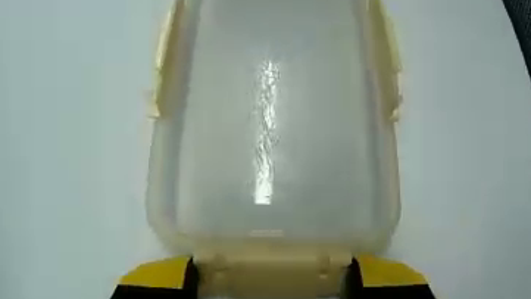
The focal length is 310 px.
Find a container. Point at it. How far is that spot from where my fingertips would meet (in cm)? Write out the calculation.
Where the fingertips would meet: at (279, 234), depth ≈ 12.4 cm
Container: at (278, 96), depth ≈ 13.9 cm
Ahead = object depth − fingertip depth = 13.9 − 12.4 = 1.5 cm
Right of the fingertips ≈ -0.1 cm
Down from the fingertips ≈ -5.8 cm
Straight-line distance = √(ahead² + right² + down²) = √(1.5² + (-0.1)² + (-5.8)²) = 6.0 cm
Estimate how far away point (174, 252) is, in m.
0.119
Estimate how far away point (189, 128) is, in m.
0.134
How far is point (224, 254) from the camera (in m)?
0.105
